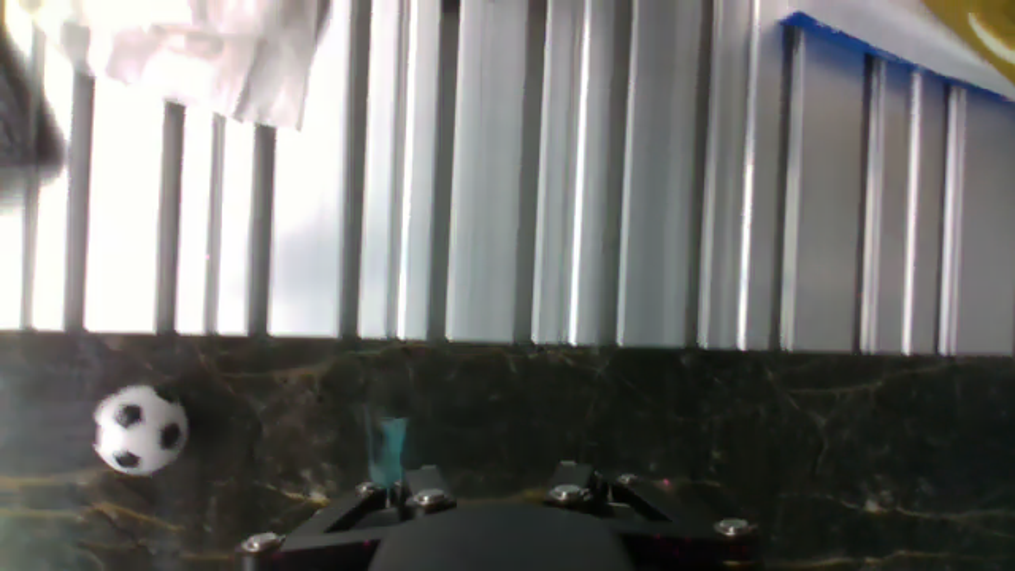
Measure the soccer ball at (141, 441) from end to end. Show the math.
Physical size ≈ 3.5 cm
Edges: (141, 386), (141, 475)
Size in pixels = 475 − 386 = 89 px
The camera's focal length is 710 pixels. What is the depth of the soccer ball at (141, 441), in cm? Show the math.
Depth = focal length × physical size ÷ size in pixels = 710 × 3.5 ÷ 89 = 27.9 cm
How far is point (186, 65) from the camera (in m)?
0.310
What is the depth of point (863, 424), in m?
0.328
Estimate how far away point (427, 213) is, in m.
0.321
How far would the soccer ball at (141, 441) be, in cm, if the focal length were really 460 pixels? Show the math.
Depth = focal length × physical size ÷ size in pixels = 460 × 3.5 ÷ 89 = 18.1 cm
